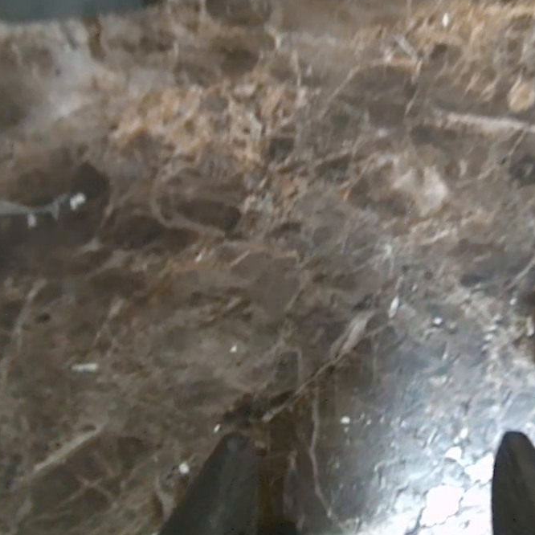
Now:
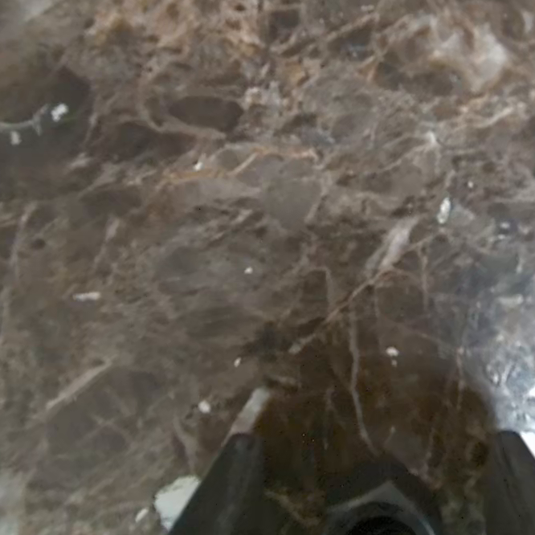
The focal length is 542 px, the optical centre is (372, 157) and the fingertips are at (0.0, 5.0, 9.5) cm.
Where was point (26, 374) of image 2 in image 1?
[17, 439]
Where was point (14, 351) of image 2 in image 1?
[7, 417]
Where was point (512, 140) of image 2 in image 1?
[446, 256]
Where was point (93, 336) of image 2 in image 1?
[87, 404]
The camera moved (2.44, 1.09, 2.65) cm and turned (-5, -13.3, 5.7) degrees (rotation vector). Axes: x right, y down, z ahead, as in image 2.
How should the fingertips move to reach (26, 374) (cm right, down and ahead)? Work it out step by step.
Match in image 1: (17, 439)
Lens distortion: small
Corrected for the turn = (17, 439) rotated by (5, 13.3, -5.7) degrees = (207, 379)
Shift in x = 207 − 26 = 181 px
Pixels from centre = 207 − 372 = -165 px
Depth = (focal length × move right − pixels from centre × move ahead) / shift = (542 × 2.44 − (-165) × 2.65) / 181 = (1322.48 − (-437.25)) / 181 = 1759.73 / 181 = 9.7 cm
Right of the camera ≈ -6.2 cm
Down from the camera ≈ 3.7 cm
From the fingertips = (right, down, depth) − fingertips = (-6.2, 3.7, 9.7) − (0.0, 5.0, 9.5) = (-6.2, -1.3, 0.2) cm
Would closing now pinch that exact spot? no
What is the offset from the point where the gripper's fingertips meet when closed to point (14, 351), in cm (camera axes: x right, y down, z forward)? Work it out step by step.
Match in image 1: (7, 417)
Lens distortion: small
Corrected for the turn = (7, 417) rotated by (5, 13.3, -5.7) degrees = (197, 361)
Shift in x = 197 − 14 = 183 px
Pixels from centre = 197 − 372 = -175 px
Depth = (focal length × move right − pixels from centre × move ahead) / shift = (542 × 2.44 − (-175) × 2.65) / 183 = (1322.48 − (-463.75)) / 183 = 1786.23 / 183 = 9.8 cm
Right of the camera ≈ -6.4 cm
Down from the camera ≈ 3.3 cm
From the fingertips = (right, down, depth) − fingertips = (-6.4, 3.3, 9.8) − (0.0, 5.0, 9.5) = (-6.4, -1.7, 0.3) cm
Would closing now pinch that exact spot? no
